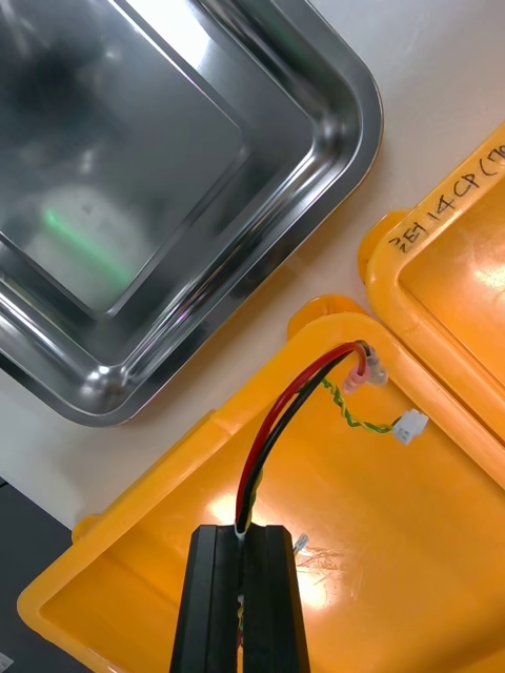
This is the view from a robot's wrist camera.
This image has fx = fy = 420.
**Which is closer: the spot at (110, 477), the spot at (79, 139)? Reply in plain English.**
Between the spot at (79, 139) and the spot at (110, 477), the nearer to the camera turns out to be the spot at (79, 139).

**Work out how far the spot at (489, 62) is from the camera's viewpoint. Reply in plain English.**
The range from the camera to the spot at (489, 62) is 20.7 cm.

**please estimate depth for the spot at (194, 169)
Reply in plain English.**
The camera sees the spot at (194, 169) at a depth of 23.6 cm.

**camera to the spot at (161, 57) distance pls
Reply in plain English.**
The camera sees the spot at (161, 57) at a depth of 21.8 cm.

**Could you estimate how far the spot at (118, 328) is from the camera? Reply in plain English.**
In camera coordinates, the spot at (118, 328) has a depth of 27.3 cm.

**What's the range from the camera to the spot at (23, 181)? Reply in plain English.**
The distance between the lens and the spot at (23, 181) is 24.7 cm.

